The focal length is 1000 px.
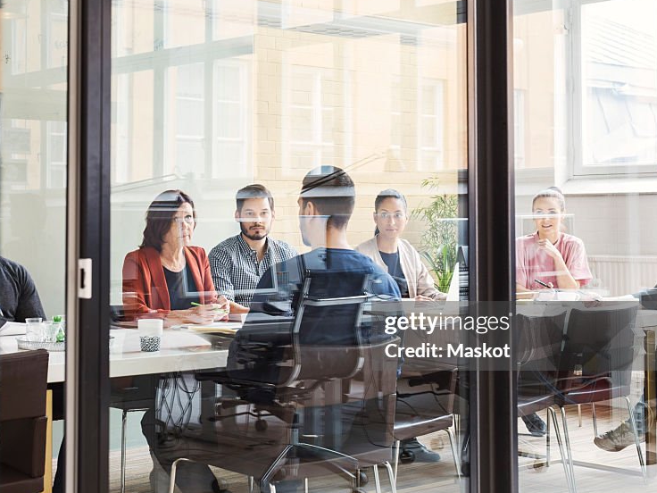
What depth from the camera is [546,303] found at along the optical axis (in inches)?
127

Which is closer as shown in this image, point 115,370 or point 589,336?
point 115,370

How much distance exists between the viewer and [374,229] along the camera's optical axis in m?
3.01

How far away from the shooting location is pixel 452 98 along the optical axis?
3241 millimetres

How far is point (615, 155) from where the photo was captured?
313 centimetres

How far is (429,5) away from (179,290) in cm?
128

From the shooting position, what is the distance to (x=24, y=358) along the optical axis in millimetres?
2492

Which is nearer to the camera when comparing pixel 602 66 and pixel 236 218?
pixel 236 218

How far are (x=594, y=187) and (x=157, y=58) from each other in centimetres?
145

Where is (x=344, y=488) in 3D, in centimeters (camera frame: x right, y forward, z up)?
(5, 296, -71)

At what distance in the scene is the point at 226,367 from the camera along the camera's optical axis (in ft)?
8.80

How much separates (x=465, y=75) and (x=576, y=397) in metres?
1.09

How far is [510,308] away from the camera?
3.23 meters

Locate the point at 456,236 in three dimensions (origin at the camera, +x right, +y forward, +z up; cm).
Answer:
(41, 323, 3)

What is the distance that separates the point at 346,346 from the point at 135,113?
952mm

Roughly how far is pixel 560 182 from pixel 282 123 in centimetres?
97

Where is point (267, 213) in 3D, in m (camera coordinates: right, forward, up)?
(-0.17, 2.73, 0.09)

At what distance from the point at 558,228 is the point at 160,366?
139 centimetres

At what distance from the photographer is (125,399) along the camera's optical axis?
2492 millimetres

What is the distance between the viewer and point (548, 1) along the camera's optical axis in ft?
10.6

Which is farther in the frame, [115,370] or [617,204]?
[617,204]
